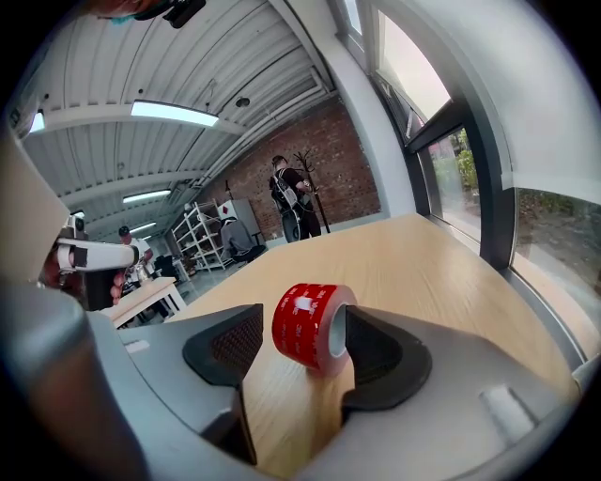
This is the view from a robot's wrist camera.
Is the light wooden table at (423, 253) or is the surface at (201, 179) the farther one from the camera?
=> The surface at (201, 179)
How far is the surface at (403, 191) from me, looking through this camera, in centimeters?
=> About 110.2 cm
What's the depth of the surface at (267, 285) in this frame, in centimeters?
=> About 31.1 cm
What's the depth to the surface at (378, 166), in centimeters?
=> About 111.7 cm
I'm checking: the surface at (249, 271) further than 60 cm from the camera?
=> No
